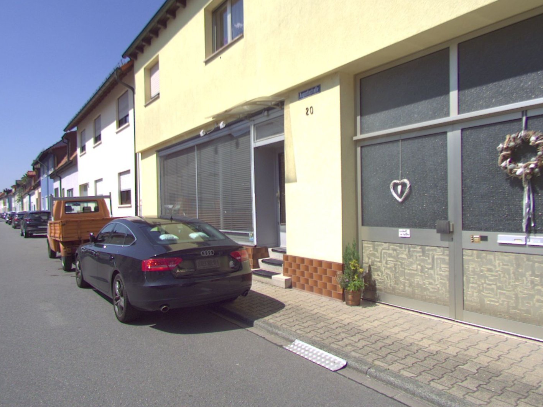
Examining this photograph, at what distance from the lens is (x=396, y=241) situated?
17.6 feet

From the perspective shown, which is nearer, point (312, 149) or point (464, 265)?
point (464, 265)

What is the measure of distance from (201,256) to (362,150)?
2.86 meters

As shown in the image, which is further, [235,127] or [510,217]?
[235,127]

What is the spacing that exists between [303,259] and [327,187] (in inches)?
48.8

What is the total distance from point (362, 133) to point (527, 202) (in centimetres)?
234

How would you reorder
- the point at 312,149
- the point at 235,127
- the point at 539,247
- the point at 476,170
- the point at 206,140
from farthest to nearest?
the point at 206,140 > the point at 235,127 > the point at 312,149 > the point at 476,170 > the point at 539,247

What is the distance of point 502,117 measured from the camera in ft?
14.1

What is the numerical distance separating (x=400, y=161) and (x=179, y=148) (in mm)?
6298

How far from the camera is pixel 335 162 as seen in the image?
18.9 feet

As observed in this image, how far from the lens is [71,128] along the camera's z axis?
20.7 meters

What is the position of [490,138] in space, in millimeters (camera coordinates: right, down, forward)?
(2331, -677, 4354)

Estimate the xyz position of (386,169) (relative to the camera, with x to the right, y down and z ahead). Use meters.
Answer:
(1.70, -0.50, 5.90)

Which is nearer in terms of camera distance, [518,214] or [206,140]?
[518,214]

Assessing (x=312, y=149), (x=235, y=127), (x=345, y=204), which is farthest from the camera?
(x=235, y=127)

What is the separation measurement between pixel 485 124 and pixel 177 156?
8287 millimetres

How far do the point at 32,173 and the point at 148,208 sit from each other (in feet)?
160

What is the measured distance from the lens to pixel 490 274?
4.42 m

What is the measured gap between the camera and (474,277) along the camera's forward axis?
4.55m

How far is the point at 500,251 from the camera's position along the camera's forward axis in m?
4.35

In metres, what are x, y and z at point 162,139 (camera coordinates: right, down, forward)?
(-3.15, -1.81, 10.84)

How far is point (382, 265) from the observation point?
5.59 meters

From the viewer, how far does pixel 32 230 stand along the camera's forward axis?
69.9 ft
